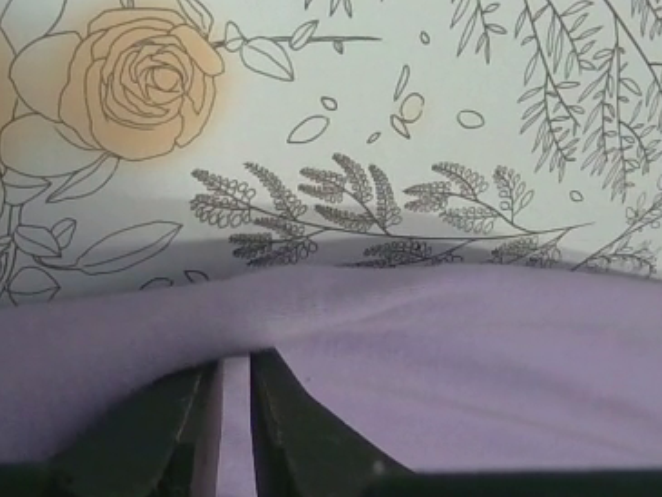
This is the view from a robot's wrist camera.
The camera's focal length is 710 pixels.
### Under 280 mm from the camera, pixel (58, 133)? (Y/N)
Y.

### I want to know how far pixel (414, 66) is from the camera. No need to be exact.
Around 142 mm.

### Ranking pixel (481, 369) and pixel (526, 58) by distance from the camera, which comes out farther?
Pixel (481, 369).

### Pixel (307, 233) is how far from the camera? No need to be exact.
Around 149 mm.

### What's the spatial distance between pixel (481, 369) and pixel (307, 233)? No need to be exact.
Around 82 mm.

